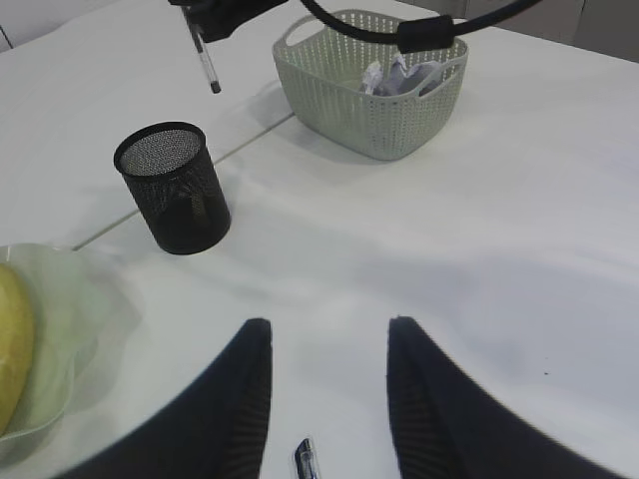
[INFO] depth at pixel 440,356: 9.6 cm
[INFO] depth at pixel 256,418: 9.9 cm
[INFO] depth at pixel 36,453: 36.7 cm
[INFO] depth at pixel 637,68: 64.1 cm
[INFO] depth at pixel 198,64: 78.6 cm
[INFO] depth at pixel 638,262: 42.7 cm
